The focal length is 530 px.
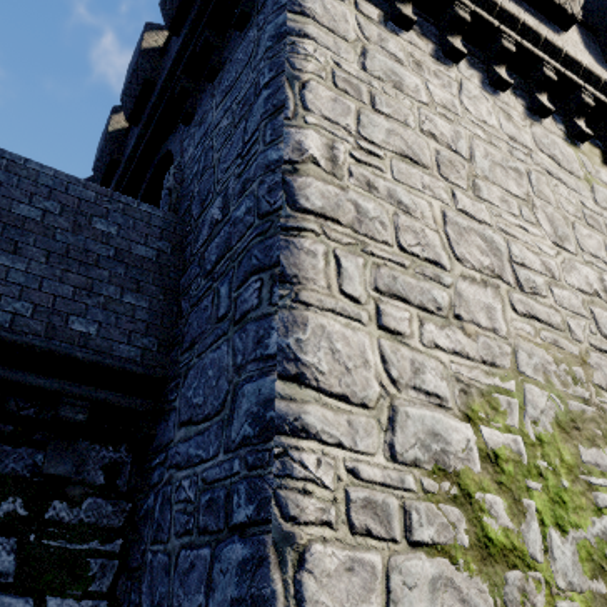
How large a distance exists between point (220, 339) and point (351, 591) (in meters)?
2.53

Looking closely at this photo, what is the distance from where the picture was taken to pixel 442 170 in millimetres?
7067

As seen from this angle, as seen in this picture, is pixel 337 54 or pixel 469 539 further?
pixel 337 54

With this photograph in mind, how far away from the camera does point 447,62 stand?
8595mm

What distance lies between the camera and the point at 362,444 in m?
4.38

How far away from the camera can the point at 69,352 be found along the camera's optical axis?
18.7ft

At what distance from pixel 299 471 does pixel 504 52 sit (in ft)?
26.5

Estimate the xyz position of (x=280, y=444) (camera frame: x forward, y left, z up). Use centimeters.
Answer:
(404, 19, -108)

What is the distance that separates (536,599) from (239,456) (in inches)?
112

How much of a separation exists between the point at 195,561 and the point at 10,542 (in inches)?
89.4

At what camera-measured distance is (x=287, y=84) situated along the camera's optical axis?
6.20 m

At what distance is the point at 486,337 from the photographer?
6.01m

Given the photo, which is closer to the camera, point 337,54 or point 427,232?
point 427,232

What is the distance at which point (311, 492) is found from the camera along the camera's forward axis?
390 cm

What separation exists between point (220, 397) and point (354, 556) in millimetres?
1766

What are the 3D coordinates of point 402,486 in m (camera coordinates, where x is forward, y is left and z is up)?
(4.42, -0.78, -1.50)

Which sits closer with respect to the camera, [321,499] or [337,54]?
[321,499]

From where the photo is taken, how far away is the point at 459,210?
6.86 metres

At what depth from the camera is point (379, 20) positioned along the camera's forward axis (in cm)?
794

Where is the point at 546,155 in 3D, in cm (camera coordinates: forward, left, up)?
(908, -370, 227)

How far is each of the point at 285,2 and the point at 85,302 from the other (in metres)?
4.57

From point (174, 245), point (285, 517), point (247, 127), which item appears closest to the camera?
point (285, 517)

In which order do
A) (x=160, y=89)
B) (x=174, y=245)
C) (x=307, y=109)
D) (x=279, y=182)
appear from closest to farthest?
1. (x=279, y=182)
2. (x=307, y=109)
3. (x=174, y=245)
4. (x=160, y=89)
